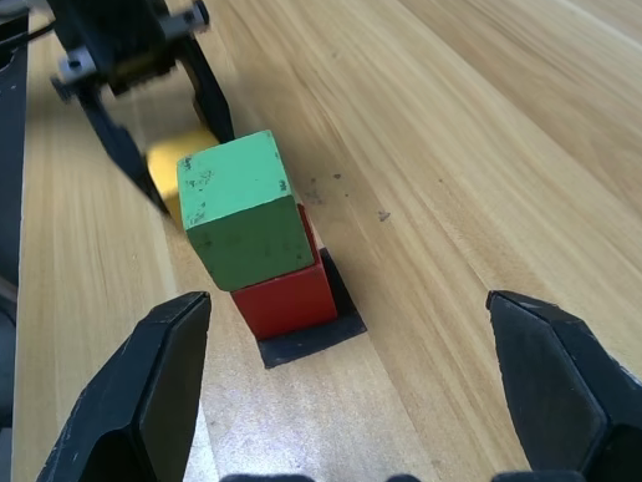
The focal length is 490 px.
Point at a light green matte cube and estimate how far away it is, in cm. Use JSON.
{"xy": [243, 224], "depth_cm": 17.5}
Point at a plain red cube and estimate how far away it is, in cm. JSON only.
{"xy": [295, 302], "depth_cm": 21.3}
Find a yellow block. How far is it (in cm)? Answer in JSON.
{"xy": [164, 153], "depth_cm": 26.0}
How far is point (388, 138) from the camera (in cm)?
29.3
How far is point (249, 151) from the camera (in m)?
0.19
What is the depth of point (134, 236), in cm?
28.7
